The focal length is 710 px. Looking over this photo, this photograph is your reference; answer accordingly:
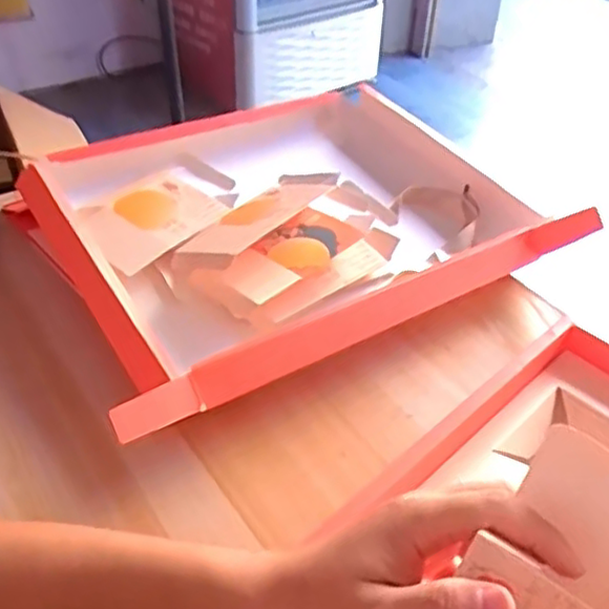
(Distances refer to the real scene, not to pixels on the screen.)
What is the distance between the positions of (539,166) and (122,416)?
2.329 meters

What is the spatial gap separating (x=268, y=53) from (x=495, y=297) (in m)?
1.961

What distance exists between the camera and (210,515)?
1.672ft

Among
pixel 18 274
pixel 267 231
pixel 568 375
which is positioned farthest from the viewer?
pixel 18 274

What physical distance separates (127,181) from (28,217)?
0.110 m

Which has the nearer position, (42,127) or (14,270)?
(14,270)

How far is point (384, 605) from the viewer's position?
30.4 centimetres

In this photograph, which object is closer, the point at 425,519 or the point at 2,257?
the point at 425,519

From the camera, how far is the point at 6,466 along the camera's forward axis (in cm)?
52.5

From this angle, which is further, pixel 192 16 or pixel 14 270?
pixel 192 16

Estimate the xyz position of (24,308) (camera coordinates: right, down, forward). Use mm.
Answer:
(-271, 3, 694)

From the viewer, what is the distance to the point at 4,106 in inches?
59.92

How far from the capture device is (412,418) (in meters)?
0.573

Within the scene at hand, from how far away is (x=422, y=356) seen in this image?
615mm

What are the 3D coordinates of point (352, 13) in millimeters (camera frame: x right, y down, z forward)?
(181, -1105, 2670)

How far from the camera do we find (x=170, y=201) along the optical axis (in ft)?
2.391

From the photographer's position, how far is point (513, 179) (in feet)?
7.903

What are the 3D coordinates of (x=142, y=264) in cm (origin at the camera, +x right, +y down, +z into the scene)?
(-14.8, -3.7, 65.0)

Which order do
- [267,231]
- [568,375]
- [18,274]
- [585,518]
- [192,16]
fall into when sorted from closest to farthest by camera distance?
[585,518] → [568,375] → [267,231] → [18,274] → [192,16]

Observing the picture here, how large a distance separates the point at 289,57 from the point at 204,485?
2.196m

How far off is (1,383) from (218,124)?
0.380 meters

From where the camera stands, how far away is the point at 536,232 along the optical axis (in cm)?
67.5

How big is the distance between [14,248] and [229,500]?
1.331 feet
